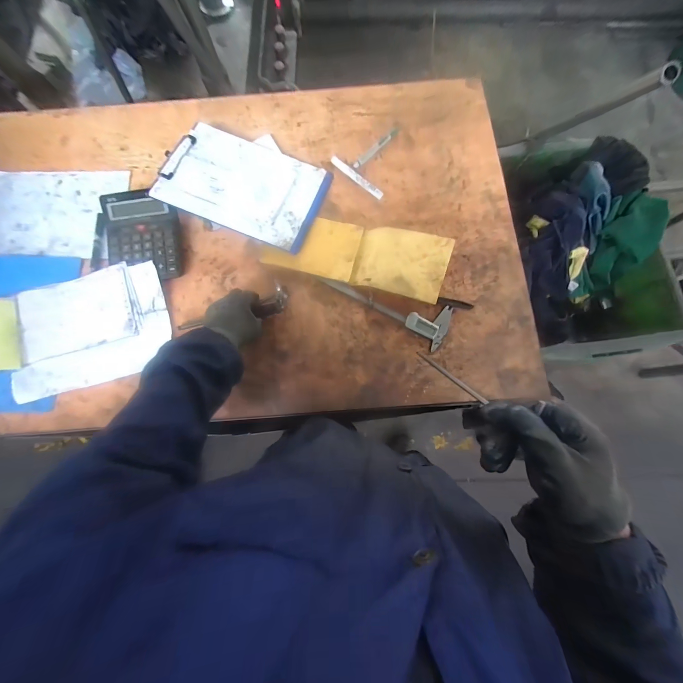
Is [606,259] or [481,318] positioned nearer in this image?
[481,318]

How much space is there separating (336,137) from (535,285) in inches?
22.57

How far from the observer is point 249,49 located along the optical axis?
90.8cm

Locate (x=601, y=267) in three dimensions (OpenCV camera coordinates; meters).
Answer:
(0.638, -0.181, 0.707)

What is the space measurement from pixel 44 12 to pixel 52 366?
1.364 meters

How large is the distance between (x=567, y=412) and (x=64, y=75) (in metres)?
1.551

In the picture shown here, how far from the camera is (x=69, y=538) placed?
17.0 cm

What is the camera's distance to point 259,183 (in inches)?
23.94

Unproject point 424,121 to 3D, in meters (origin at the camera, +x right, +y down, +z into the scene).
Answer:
(0.187, -0.494, 0.646)

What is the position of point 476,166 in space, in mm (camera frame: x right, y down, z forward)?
(289, -375, 617)

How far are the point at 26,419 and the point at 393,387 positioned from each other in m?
0.694

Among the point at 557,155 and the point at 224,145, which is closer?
the point at 224,145

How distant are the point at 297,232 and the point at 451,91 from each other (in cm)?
49.6

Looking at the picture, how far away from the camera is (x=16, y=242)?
58.7cm

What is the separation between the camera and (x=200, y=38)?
2.386 ft

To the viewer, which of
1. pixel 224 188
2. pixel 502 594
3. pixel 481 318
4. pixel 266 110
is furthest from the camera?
pixel 266 110

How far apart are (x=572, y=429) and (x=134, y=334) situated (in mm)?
687

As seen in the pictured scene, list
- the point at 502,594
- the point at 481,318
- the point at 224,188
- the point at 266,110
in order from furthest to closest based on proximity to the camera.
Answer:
the point at 266,110 > the point at 224,188 > the point at 481,318 > the point at 502,594

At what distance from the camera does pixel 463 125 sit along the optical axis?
0.646 metres

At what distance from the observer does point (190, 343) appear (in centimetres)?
40.2

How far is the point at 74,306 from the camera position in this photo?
1.798 ft

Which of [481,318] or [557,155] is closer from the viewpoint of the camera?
[481,318]

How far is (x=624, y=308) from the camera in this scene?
67.6cm
